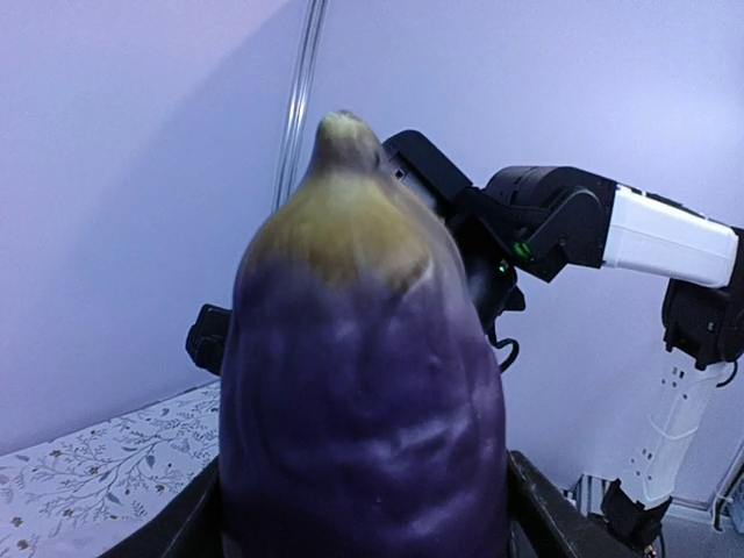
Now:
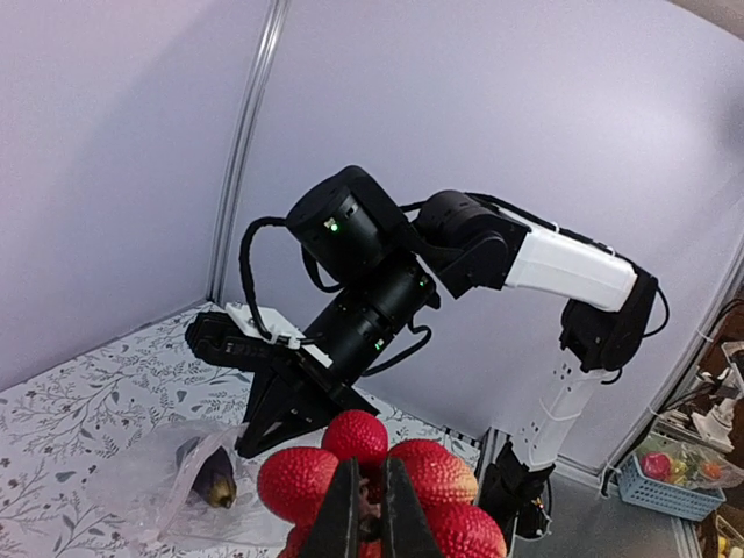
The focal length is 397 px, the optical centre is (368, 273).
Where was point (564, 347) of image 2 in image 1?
[670, 347]
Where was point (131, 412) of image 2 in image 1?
[168, 477]
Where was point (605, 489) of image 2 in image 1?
[717, 524]
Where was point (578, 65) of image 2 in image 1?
[615, 59]
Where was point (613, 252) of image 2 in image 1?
[705, 217]
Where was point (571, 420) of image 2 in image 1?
[688, 437]
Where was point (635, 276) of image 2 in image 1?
[736, 238]
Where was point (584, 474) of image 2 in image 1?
[693, 511]
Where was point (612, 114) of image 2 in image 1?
[660, 102]
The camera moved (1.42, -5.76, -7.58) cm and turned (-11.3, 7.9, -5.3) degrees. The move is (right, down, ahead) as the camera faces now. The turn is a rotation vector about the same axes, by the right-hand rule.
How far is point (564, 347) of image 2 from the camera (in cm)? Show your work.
Match in image 1: (670, 347)
Lens distortion: too large to triangulate
Depth by eye ≈ 44.7 cm
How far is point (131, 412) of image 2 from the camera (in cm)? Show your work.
Match in image 1: (168, 477)
Lens distortion: too large to triangulate
Depth by eye ≈ 53.9 cm
